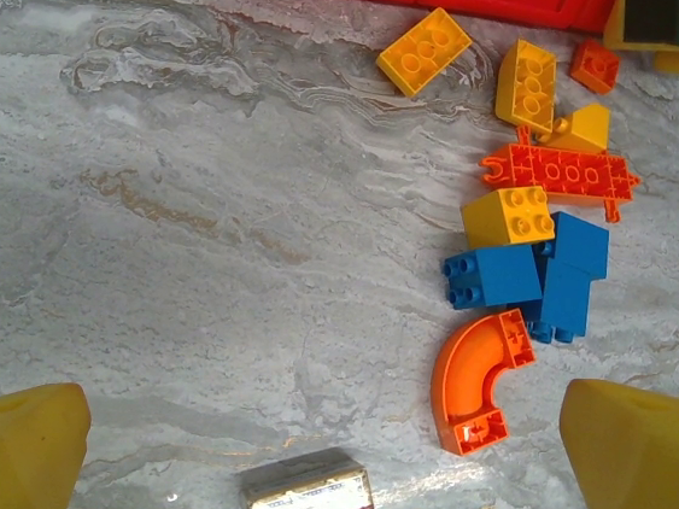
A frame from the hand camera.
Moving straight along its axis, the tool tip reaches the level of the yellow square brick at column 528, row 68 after 0.264 metres.
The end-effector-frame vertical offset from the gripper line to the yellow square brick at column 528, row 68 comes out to 0.035 metres up.
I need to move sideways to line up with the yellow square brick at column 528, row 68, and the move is 0.138 metres to the right.
